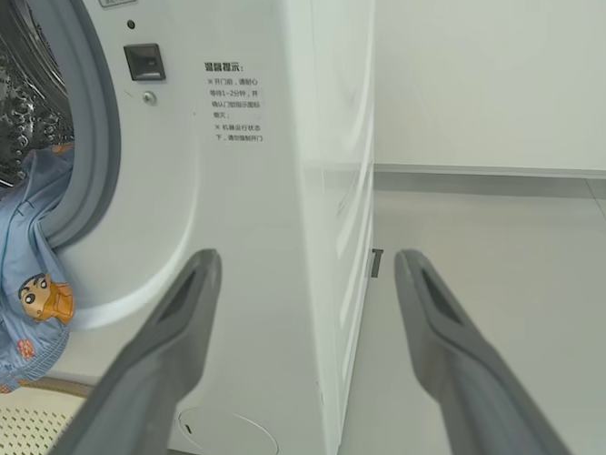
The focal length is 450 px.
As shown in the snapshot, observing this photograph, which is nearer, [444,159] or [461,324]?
[461,324]

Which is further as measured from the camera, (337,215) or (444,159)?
(444,159)

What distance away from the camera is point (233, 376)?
407 mm

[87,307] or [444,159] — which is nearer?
[87,307]

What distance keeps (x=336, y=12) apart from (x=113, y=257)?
0.889 feet

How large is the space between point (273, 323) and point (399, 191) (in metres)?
0.846

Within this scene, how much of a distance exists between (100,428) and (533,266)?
90.2 cm

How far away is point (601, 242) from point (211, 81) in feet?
2.968

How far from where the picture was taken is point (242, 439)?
18.63 inches

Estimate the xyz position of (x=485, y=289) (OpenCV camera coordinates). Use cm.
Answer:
(32.3, 11.0, 79.5)

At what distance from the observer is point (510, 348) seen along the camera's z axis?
67.3 cm

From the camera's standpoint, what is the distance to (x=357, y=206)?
22.68 inches

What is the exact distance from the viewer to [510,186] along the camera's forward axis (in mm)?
1113

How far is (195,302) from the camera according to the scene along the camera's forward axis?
0.090 meters

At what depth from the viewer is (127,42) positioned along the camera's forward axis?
0.274 metres

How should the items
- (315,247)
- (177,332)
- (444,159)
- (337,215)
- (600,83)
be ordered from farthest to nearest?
1. (444,159)
2. (600,83)
3. (337,215)
4. (315,247)
5. (177,332)

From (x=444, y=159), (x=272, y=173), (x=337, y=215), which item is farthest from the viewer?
(x=444, y=159)

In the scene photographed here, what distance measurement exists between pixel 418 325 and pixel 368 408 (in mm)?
562

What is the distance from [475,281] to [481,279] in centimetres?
1.2

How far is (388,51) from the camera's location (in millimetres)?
918

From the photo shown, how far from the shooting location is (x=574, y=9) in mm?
818

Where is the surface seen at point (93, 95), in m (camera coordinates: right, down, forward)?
(-0.140, -0.088, 0.293)

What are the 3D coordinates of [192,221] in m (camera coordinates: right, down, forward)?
(-0.081, -0.005, 0.314)
